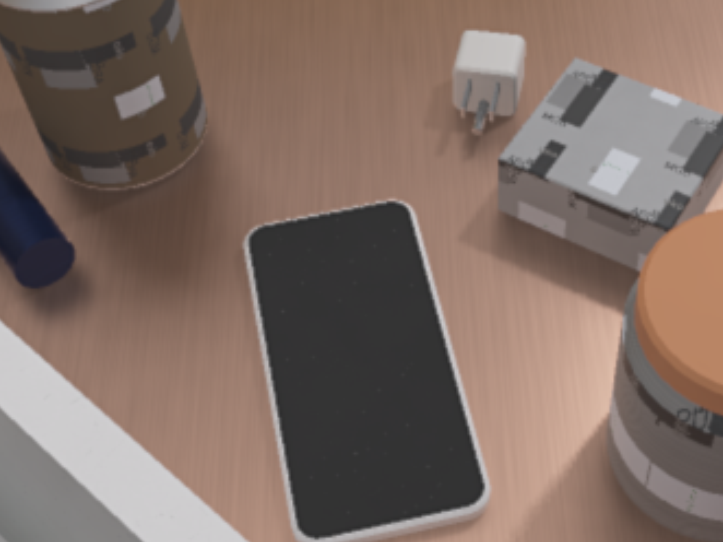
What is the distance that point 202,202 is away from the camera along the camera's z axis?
559 mm

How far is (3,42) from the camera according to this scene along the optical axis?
1.679ft

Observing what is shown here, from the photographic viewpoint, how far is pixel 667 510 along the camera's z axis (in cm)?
43.0

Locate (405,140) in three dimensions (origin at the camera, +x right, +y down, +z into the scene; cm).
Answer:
(2.0, -5.9, 57.1)

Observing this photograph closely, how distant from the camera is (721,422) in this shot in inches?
14.92

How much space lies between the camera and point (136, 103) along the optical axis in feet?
1.728

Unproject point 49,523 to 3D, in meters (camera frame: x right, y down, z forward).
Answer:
(-0.077, 0.062, 0.313)

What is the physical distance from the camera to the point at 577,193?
0.502 meters

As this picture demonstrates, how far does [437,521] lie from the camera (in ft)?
1.473

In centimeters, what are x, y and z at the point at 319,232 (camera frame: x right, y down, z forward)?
(-1.7, -1.6, 53.2)

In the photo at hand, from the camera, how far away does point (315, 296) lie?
1.680 ft

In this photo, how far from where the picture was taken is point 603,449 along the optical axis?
467 mm
